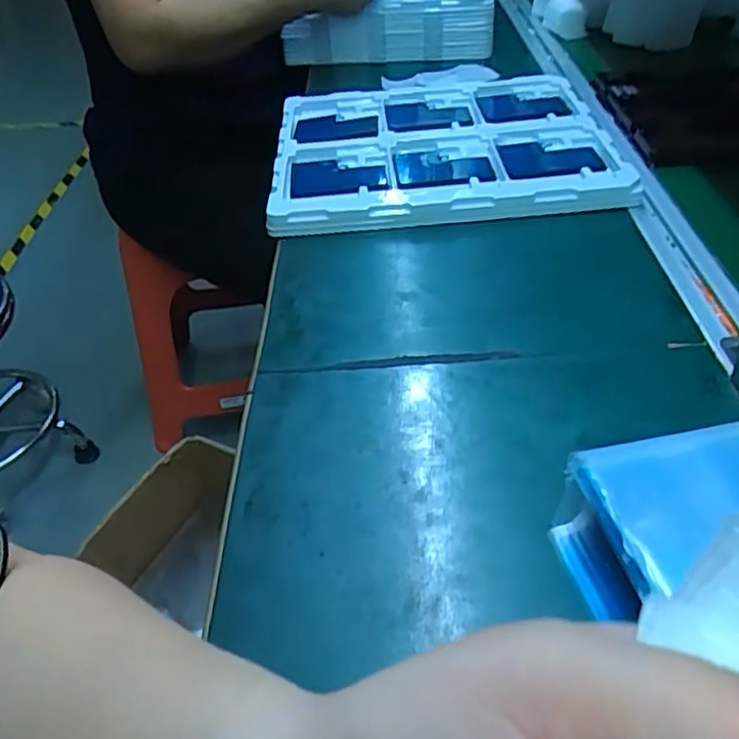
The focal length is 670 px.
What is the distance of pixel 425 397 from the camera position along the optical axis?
41.1 cm

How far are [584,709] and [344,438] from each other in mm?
289

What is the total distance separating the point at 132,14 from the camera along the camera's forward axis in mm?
771

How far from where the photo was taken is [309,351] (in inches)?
17.78

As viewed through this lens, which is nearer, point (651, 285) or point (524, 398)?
point (524, 398)

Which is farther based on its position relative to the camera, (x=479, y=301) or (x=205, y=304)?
(x=205, y=304)

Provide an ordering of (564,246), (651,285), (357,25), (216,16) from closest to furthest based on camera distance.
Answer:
(651,285)
(564,246)
(216,16)
(357,25)

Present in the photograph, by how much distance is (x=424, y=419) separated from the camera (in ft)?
1.308

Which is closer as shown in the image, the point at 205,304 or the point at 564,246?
the point at 564,246

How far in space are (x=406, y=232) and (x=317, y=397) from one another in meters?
0.209

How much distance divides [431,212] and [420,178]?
0.066m

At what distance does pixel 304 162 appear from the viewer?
2.140ft

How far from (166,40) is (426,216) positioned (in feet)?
1.439

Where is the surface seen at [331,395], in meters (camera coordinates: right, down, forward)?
(-0.024, 0.017, 0.425)

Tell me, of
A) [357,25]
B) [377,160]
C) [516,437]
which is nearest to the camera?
[516,437]

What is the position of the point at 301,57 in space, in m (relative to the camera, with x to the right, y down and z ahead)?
(-0.093, -0.424, 0.907)

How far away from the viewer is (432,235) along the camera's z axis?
22.44 inches

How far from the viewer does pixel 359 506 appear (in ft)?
1.182

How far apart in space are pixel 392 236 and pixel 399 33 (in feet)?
1.426

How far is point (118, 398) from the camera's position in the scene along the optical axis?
2.123 m

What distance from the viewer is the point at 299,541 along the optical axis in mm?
344

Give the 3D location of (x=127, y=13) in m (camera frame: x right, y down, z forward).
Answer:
(-0.279, -0.411, 0.770)

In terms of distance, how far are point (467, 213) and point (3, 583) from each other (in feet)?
1.429
